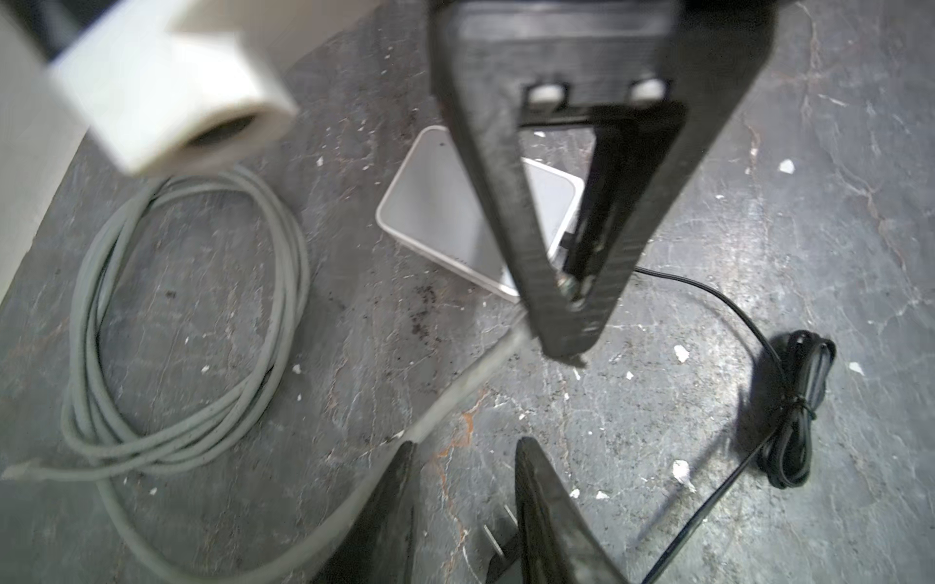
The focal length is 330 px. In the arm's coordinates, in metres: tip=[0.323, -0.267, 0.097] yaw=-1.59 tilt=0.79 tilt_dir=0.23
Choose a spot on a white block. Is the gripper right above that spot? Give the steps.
White block: at (167, 86)
Where the gripper would land: (503, 428)
Error right in the image: about -0.040 m
Error up in the image: about 0.071 m
Image right, in the arm's axes = (cos(yaw), sin(yaw)) = (cos(-1.59), sin(-1.59)) = (-0.019, -1.000)
Image up, in the arm's axes = (-sin(yaw), cos(yaw)) = (1.000, -0.019)
Move = error right * image right + error up * image up = -0.040 * (-0.019, -1.000) + 0.071 * (1.000, -0.019) = (0.072, 0.039) m
Goal = tip + move = (0.323, -0.267) + (0.072, 0.039) = (0.395, -0.228) m
Distance to move = sqrt(0.072^2 + 0.039^2) = 0.082 m
Lined up (within 0.02 m)? 0.082 >= 0.02, so no
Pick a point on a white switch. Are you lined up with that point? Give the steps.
White switch: at (435, 212)
Where the gripper would land: (503, 428)
Error right in the image: about -0.030 m
Error up in the image: about 0.109 m
Image right, in the arm's axes = (cos(yaw), sin(yaw)) = (cos(-1.59), sin(-1.59)) = (-0.019, -1.000)
Image up, in the arm's axes = (-sin(yaw), cos(yaw)) = (1.000, -0.019)
Move = error right * image right + error up * image up = -0.030 * (-0.019, -1.000) + 0.109 * (1.000, -0.019) = (0.110, 0.028) m
Goal = tip + move = (0.323, -0.267) + (0.110, 0.028) = (0.433, -0.239) m
Distance to move = sqrt(0.110^2 + 0.028^2) = 0.114 m
Lined up (within 0.02 m)? 0.114 >= 0.02, so no
